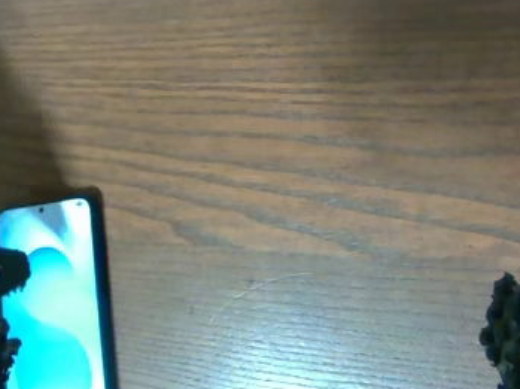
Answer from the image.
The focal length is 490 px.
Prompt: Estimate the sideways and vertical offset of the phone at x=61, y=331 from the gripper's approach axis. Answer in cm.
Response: The gripper should go 9.9 centimeters to the left and 13.7 centimeters down.

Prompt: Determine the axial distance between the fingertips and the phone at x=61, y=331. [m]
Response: Something like 0.145 meters.

